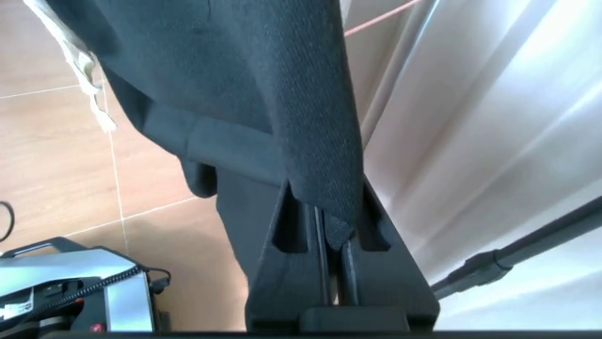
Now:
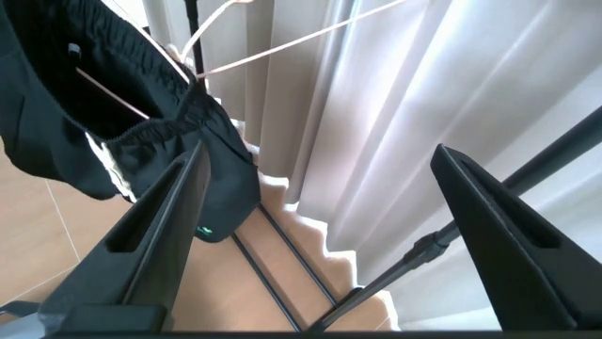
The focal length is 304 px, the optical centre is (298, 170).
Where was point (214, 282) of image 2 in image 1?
[239, 267]
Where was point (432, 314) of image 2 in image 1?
out of view
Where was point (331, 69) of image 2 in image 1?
[401, 67]
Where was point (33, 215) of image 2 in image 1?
[94, 167]
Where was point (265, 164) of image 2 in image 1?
hidden
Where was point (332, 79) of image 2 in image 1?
[400, 78]
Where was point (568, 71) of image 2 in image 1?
out of view
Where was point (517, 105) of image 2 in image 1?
out of view
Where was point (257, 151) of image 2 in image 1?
hidden
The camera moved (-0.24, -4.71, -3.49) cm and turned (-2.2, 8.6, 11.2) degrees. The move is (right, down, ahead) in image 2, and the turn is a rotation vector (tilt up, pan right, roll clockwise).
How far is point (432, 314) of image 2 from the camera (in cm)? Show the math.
Match in image 1: out of view, so can't triangulate
Depth ≈ 103.3 cm
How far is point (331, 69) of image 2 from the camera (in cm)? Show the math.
Match in image 1: (401, 67)
Lens distortion: small
With the camera's turn undone = (401, 67) rotated by (2.2, -8.6, -11.2) degrees = (331, 44)
Disparity in y = 44 - 69 = -25 px
Pixels from centre = 44 - 170 = -126 px
Depth = (focal length · move down - pixels from centre · move ahead) / disparity = (304 · (-4.71) - (-126) · (-3.49)) / (-25) = (-1431.84 - 439.74) / (-25) = -1871.58 / (-25) = 74.9 cm
